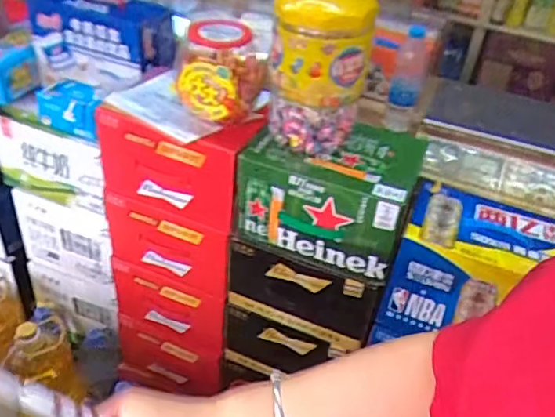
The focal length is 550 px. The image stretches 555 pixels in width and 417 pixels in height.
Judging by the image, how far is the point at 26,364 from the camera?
4.209 ft

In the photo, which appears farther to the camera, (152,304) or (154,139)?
(152,304)

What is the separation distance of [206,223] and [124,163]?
189mm

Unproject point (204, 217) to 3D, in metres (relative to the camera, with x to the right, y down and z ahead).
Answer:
(-0.133, 0.016, 0.992)

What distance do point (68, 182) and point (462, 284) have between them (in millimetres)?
868

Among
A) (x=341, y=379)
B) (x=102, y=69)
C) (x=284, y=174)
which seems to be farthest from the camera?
(x=102, y=69)

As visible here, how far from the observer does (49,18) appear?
1210 millimetres

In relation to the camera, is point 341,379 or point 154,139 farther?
point 154,139

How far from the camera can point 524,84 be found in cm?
190.6

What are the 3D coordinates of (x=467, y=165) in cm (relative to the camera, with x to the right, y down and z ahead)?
(34.8, -7.8, 100.1)

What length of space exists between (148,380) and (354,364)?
39.42 inches

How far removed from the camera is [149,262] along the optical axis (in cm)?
113.3

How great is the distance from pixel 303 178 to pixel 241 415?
0.479 m

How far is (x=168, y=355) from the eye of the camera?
125.0 cm

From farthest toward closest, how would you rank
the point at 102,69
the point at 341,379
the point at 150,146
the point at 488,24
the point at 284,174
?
the point at 488,24 → the point at 102,69 → the point at 150,146 → the point at 284,174 → the point at 341,379

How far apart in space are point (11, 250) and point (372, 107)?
1.006 meters

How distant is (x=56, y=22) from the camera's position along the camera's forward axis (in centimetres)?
120.4

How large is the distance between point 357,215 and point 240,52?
1.173 feet

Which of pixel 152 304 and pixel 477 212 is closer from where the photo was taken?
pixel 477 212

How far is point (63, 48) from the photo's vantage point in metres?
1.201

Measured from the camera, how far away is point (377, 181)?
857 millimetres

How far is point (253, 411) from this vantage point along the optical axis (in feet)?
1.417

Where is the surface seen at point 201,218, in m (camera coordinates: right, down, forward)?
(-0.139, 0.018, 0.997)
